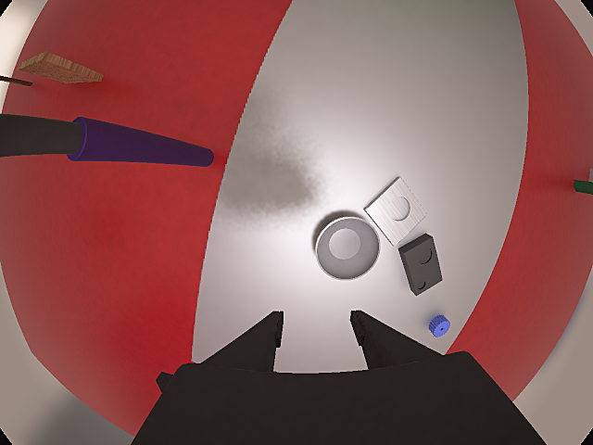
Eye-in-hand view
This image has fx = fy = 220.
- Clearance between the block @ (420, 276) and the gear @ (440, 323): 92 millimeters
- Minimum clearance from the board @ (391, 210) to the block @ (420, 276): 13 millimeters
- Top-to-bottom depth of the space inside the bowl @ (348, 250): 27 millimeters
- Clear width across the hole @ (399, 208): 36 millimeters
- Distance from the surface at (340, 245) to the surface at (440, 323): 254 millimeters
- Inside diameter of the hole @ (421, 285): 16 millimeters
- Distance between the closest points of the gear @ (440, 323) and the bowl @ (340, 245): 202 millimeters
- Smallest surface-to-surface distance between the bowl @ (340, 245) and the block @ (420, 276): 42 millimeters
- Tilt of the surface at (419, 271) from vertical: 90 deg
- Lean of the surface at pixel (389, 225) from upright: 89 deg
